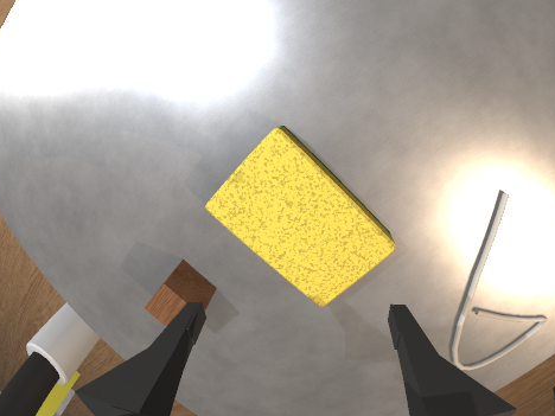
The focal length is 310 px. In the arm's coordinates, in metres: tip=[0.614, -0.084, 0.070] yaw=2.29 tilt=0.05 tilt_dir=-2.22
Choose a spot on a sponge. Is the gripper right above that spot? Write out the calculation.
Sponge: at (300, 218)
Where the gripper would land: (305, 235)
Error right in the image ≈ -0.003 m
Error up in the image ≈ 0.012 m
Image right, in the arm's axes = (cos(yaw), sin(yaw)) = (cos(2.29), sin(2.29)) = (-0.659, 0.752)
Image up, in the arm's axes = (-sin(yaw), cos(yaw)) = (-0.752, -0.659)
Move = error right × image right + error up × image up = -0.003 × (-0.659, 0.752) + 0.012 × (-0.752, -0.659) = (-0.007, -0.010) m
Target = tip + move = (0.614, -0.084) + (-0.007, -0.010) = (0.607, -0.094) m
Distance to move = √((-0.007)² + (-0.010)²) = 0.012 m
Lined up (within 0.02 m)? 0.012 < 0.02, so yes
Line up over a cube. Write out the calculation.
Cube: at (179, 293)
Where the gripper would land: (305, 235)
Error right in the image ≈ -0.096 m
Error up in the image ≈ -0.045 m
Image right, in the arm's axes = (cos(yaw), sin(yaw)) = (cos(2.29), sin(2.29)) = (-0.659, 0.752)
Image up, in the arm's axes = (-sin(yaw), cos(yaw)) = (-0.752, -0.659)
Move = error right × image right + error up × image up = -0.096 × (-0.659, 0.752) + (-0.045) × (-0.752, -0.659) = (0.097, -0.043) m
Target = tip + move = (0.614, -0.084) + (0.097, -0.043) = (0.711, -0.127) m
Distance to move = √(0.097² + (-0.043)²) = 0.106 m
Lined up before the move (within 0.02 m)? 0.106 ≥ 0.02, so no
